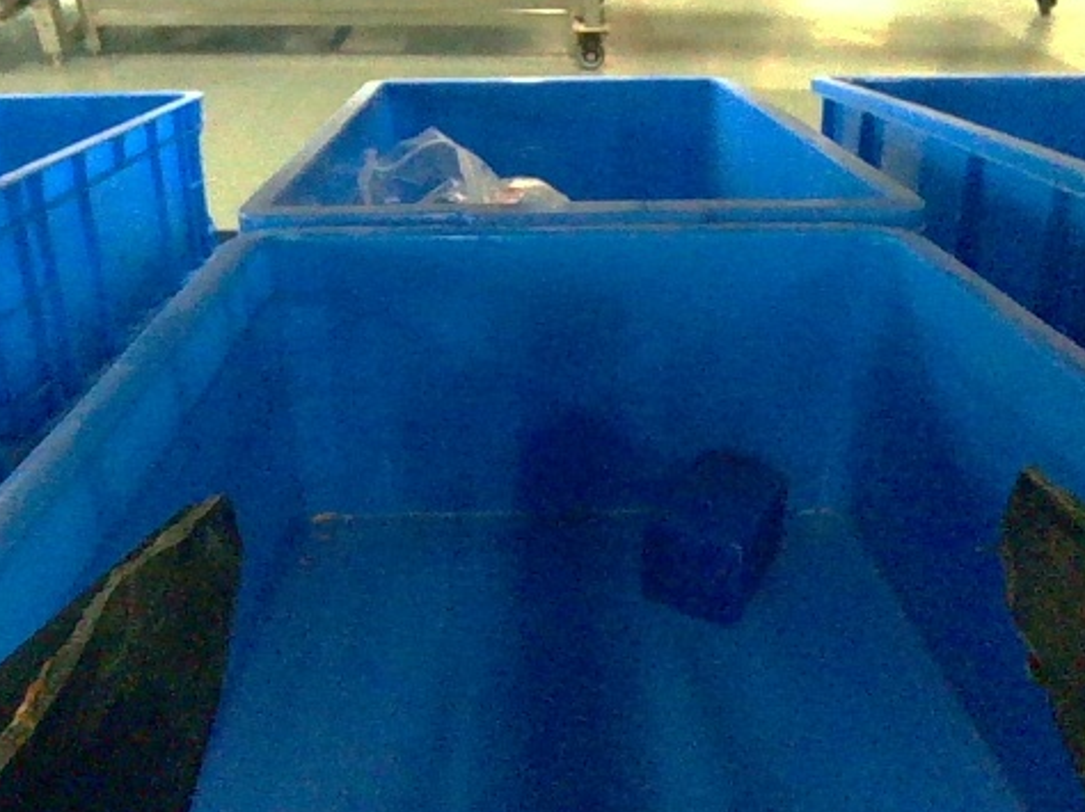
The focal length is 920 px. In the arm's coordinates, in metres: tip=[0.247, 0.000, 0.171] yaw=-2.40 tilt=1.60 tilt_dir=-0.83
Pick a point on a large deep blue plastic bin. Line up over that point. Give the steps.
Large deep blue plastic bin: at (458, 675)
Going straight down, the gripper lands: below the image
Error right in the image: about -0.041 m
Error up in the image: about 0.191 m
Image right, in the arm's axes = (cos(yaw), sin(yaw)) = (cos(-2.40), sin(-2.40)) = (-0.737, -0.675)
Image up, in the arm's axes = (-sin(yaw), cos(yaw)) = (0.675, -0.737)
Move = error right * image right + error up * image up = -0.041 * (-0.737, -0.675) + 0.191 * (0.675, -0.737) = (0.159, -0.113) m
New position = tip + move = (0.247, 0.000) + (0.159, -0.113) = (0.406, -0.113) m
Length of the move = sqrt(0.159^2 + (-0.113)^2) = 0.195 m
Lined up already (within 0.02 m)? 0.195 >= 0.02, so no
